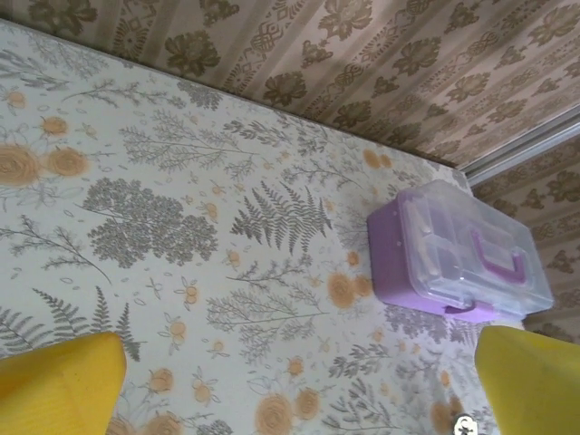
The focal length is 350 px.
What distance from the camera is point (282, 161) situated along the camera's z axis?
487 millimetres

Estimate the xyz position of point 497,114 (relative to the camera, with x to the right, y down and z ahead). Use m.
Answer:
(0.395, -0.200, 0.675)

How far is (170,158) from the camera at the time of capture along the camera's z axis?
387 mm

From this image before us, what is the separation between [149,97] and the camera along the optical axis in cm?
40.2

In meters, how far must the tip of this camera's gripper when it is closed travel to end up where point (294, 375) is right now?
0.305

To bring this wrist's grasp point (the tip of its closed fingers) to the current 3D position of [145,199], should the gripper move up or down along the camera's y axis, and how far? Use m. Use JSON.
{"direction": "up", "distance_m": 0.053}

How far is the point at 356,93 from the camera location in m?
0.557

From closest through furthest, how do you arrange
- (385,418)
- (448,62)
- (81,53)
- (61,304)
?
(61,304) → (81,53) → (385,418) → (448,62)

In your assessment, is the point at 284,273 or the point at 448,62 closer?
the point at 284,273

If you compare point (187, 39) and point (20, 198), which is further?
point (187, 39)

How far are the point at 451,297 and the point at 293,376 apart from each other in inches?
9.07

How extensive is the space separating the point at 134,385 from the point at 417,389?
356 millimetres

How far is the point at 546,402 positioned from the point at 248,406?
0.309m

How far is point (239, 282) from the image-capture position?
14.79 inches

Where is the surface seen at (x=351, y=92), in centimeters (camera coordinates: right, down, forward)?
(9.1, -19.6, 55.2)

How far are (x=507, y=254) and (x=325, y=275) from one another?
0.266 m

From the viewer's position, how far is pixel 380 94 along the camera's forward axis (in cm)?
56.6

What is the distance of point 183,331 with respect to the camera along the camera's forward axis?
0.322m

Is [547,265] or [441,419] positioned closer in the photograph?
[441,419]

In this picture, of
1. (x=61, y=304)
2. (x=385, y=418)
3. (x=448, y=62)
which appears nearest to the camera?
(x=61, y=304)

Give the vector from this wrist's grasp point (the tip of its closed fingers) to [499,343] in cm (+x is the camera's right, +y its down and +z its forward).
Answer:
(4.8, -0.5, -1.0)

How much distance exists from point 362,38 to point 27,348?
0.480 meters

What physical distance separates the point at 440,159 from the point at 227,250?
608 millimetres

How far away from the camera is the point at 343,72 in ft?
1.669

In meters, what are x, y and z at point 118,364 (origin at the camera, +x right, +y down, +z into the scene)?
(-0.046, 0.039, 0.093)

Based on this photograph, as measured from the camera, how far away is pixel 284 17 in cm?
41.3

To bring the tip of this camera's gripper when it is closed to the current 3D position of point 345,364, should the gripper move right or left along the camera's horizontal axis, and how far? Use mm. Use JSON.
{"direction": "right", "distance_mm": 60}
